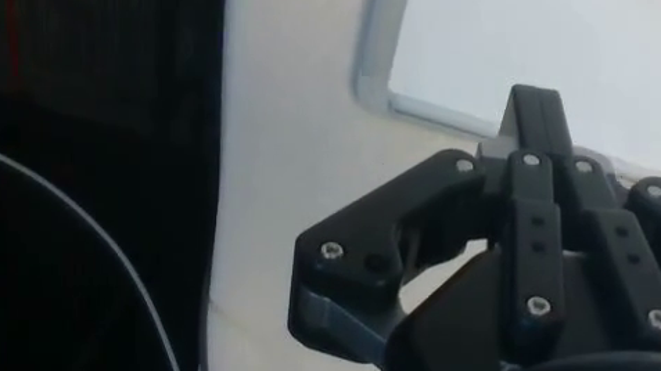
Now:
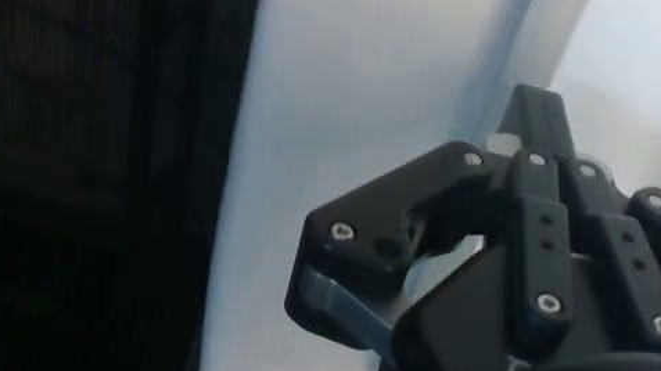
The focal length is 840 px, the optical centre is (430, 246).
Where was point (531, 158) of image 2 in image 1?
moved
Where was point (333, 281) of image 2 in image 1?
moved
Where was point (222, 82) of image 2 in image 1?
out of view
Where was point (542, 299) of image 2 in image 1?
moved
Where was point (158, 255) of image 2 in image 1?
[189, 165]
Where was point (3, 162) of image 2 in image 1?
[46, 81]
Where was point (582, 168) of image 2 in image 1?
moved
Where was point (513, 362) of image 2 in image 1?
moved
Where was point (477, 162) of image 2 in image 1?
moved
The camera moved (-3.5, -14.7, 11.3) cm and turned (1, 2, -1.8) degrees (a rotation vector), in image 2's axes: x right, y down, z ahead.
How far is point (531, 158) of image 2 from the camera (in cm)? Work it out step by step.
Match in image 1: it moved, so can't triangulate
Depth by eye ~ 19.3 cm
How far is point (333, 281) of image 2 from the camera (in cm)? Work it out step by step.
Match in image 1: it moved, so can't triangulate
Depth by eye ~ 15.7 cm
